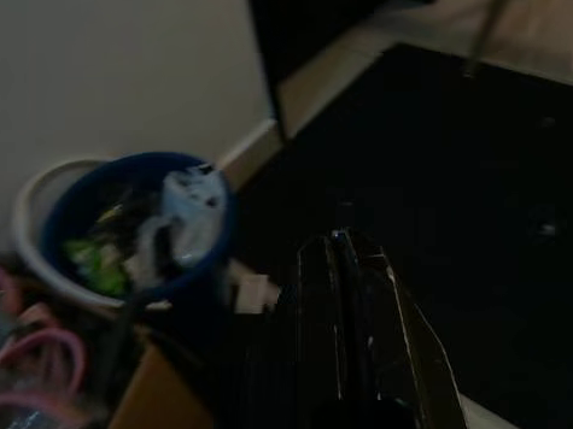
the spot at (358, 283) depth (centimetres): 8.2
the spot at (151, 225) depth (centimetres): 76.6
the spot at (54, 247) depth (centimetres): 71.5
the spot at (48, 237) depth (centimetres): 71.3
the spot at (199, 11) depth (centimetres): 85.7
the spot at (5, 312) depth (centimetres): 58.9
